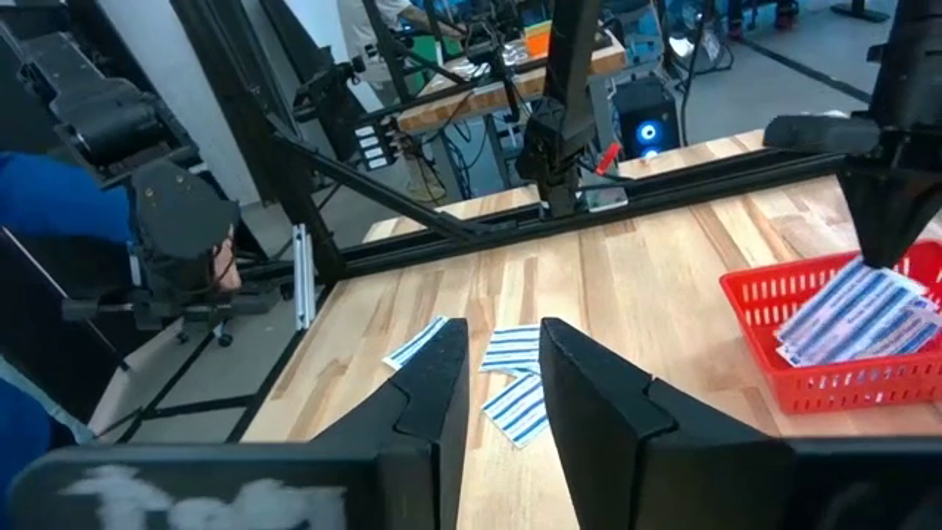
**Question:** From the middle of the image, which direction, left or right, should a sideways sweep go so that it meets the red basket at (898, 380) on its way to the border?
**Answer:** right

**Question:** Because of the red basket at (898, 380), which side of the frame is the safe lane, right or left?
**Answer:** left

